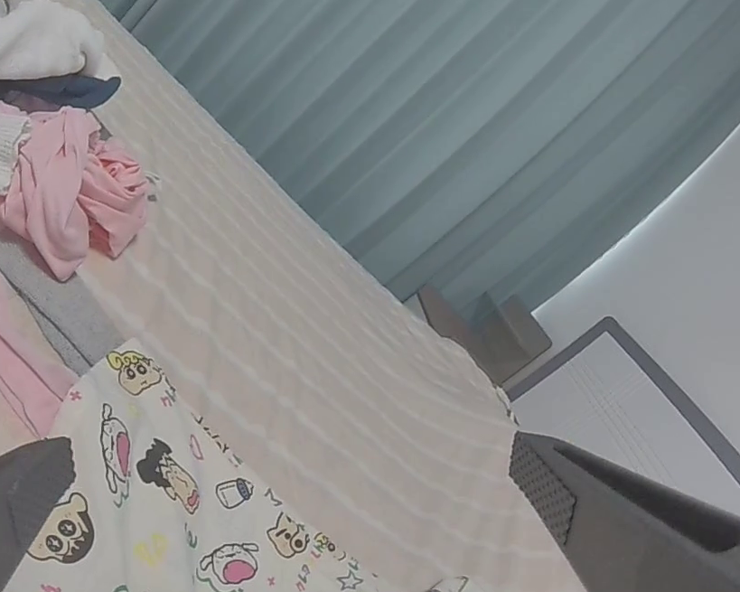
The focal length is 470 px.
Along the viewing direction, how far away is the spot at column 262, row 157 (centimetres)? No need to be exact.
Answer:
I'd say 140 cm.
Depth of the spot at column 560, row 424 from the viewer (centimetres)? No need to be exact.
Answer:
135 cm, roughly.
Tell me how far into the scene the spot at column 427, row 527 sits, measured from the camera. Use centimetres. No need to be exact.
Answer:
Close to 63 cm.
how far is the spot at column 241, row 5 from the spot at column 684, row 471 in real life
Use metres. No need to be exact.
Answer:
Looks like 1.69 m.
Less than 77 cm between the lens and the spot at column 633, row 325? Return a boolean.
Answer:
False
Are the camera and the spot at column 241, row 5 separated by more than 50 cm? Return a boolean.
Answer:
True
